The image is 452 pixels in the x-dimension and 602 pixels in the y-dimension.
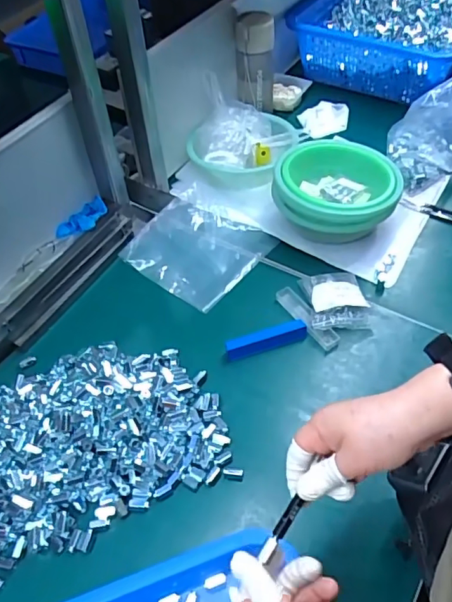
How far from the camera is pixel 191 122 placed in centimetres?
86.7

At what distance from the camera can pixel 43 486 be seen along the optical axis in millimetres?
548

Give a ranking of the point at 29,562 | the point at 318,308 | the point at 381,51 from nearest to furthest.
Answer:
the point at 29,562 → the point at 318,308 → the point at 381,51

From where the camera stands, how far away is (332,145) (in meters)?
0.82

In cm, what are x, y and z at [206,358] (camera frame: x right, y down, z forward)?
(-2.6, 7.5, 66.2)

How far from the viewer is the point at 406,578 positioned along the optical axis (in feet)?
1.64

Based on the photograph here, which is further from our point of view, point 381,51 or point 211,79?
point 381,51

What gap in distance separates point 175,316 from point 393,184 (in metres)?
0.38

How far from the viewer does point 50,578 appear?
51.6 centimetres

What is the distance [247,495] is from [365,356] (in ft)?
0.79

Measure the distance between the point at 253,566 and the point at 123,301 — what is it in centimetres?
46.7

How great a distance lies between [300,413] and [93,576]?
0.946ft

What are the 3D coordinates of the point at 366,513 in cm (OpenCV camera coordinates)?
(14.5, 22.0, 52.7)

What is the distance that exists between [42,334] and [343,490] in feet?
1.56

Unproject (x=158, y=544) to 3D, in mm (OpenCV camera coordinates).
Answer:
(-71, 258, 538)

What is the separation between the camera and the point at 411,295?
0.73 metres

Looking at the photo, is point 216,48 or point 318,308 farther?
point 216,48

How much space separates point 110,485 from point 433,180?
2.298 feet

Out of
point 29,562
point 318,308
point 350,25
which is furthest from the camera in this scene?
point 350,25

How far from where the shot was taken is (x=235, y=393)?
63.4 centimetres

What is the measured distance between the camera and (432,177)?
86.6 centimetres

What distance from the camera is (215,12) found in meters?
0.82

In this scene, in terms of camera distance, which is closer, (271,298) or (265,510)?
(265,510)
